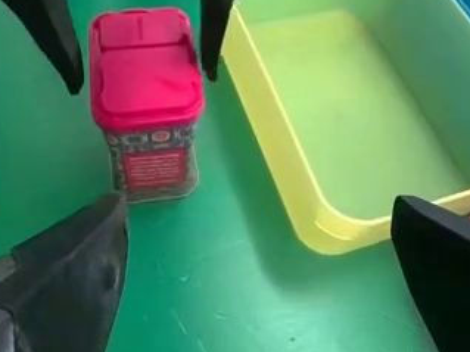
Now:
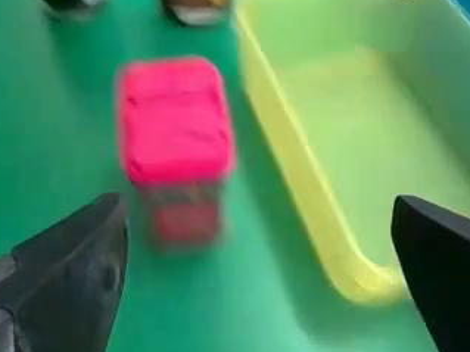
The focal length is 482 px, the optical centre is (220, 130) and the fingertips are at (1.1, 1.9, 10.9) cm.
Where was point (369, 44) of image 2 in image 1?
[344, 5]
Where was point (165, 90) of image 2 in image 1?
[137, 38]
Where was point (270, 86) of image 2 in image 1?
[243, 39]
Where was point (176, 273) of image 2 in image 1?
[143, 219]
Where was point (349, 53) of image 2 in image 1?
[323, 12]
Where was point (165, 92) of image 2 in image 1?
[137, 40]
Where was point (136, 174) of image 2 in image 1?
[104, 120]
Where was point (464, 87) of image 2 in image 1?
[435, 49]
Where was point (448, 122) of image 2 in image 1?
[418, 85]
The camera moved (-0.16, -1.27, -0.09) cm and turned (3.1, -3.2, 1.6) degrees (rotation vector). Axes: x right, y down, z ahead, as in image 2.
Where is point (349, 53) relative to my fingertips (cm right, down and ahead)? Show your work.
Match in image 1: (323, 12)
Lens distortion: small
Corrected for the turn = (323, 12) rotated by (-3.1, 3.2, -1.6) degrees = (347, 35)
Disparity in y = 35 − 53 = -18 px
Pixels from centre = 35 − 130 = -95 px
Depth = (focal length × move down − pixels from centre × move ahead) / disparity = (482 × (-1.27) − (-95) × (-0.09)) / (-18) = (-612.14 − 8.55) / (-18) = -620.69 / (-18) = 34.5 cm
Right of the camera = (x − centre x) × depth / focal length = (349 − 220) × 34.5 / 482 = 9.2 cm
Down from the camera = (y − centre y) × depth / focal length = (53 − 130) × 34.5 / 482 = -5.5 cm
From the fingertips = (right, down, depth) − fingertips = (9.2, -5.5, 34.5) − (1.1, 1.9, 10.9) = (8.1, -7.4, 23.6) cm
If I closed now, would that point be between the fingertips? no
